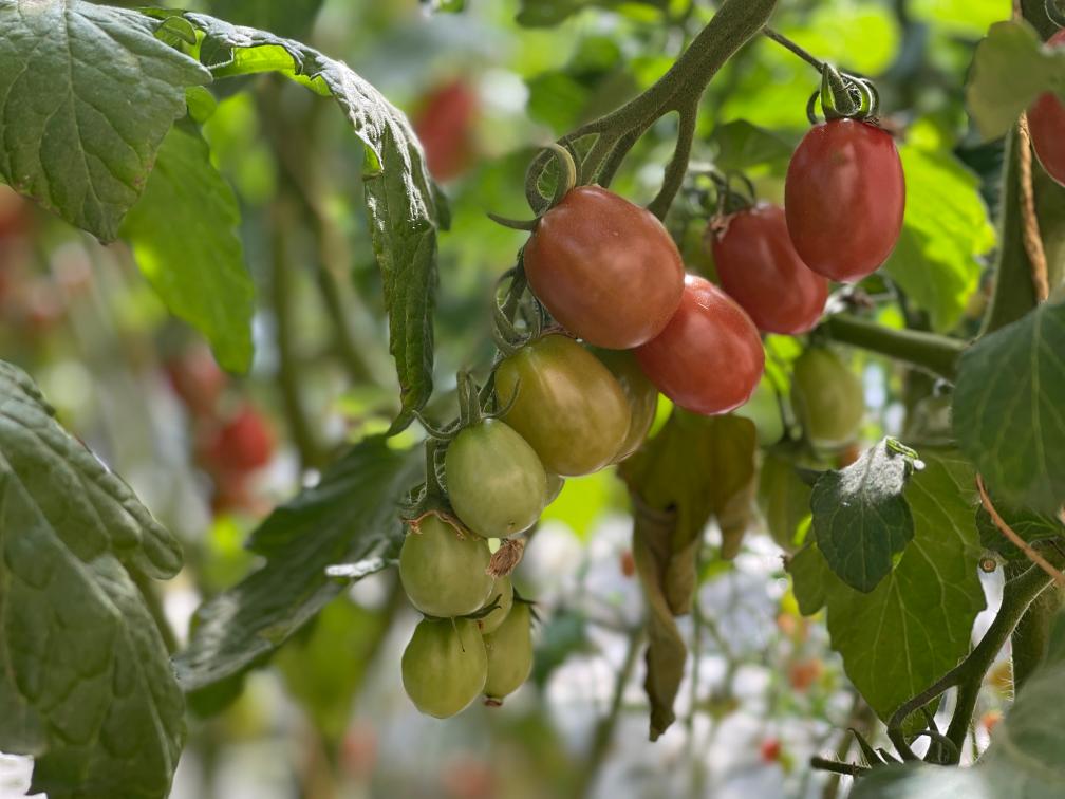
The span of the hanging fruit cluster at (623,366) along its longest direction is 18.8cm.
To grasp the hanging fruit cluster at (623,366), the gripper must open about 10.0cm.
The z-distance from the camera to the green leaf at (382,186) is 45.0cm.
From the image, the width of the yellow-green ripening tomato at (563,405) is estimated at 2.7cm.
